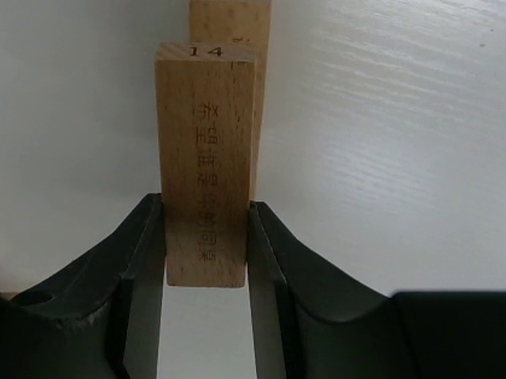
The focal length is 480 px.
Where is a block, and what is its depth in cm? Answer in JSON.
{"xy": [205, 80], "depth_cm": 11.5}
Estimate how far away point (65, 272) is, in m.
0.09
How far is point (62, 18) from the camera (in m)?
0.16
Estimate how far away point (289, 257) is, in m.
0.09
